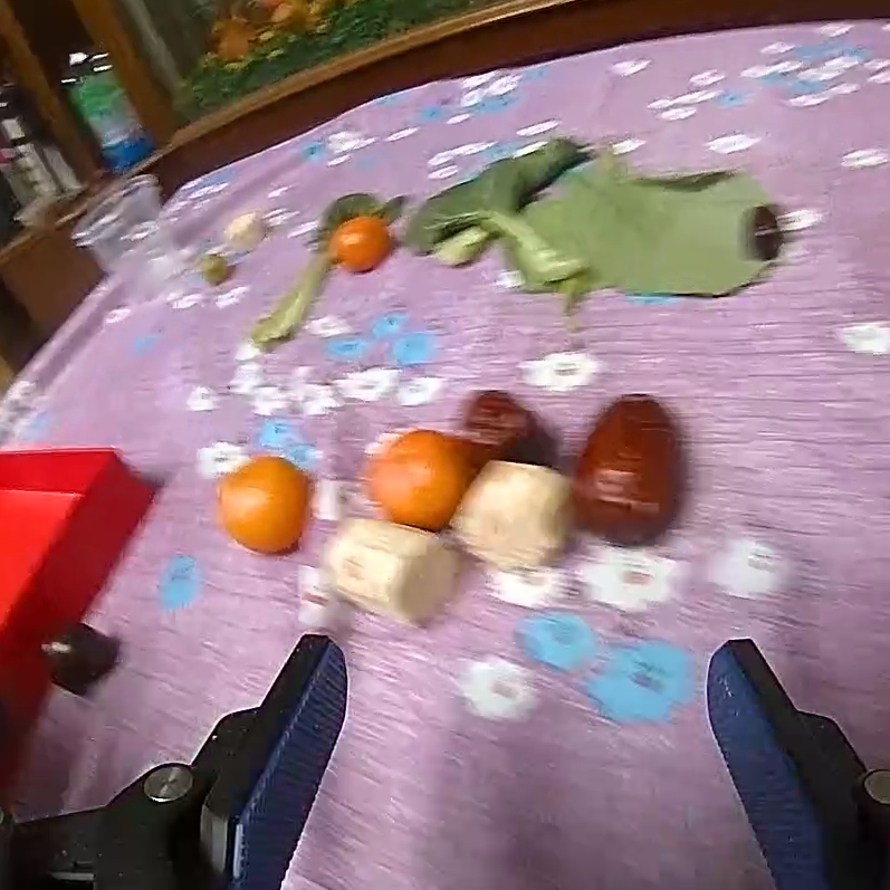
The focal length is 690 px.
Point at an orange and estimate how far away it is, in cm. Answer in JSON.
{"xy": [264, 500], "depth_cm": 22.2}
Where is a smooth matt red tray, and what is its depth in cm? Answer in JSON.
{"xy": [16, 542], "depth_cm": 30.8}
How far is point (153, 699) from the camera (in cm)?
20.6
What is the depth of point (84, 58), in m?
1.086
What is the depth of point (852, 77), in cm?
38.5
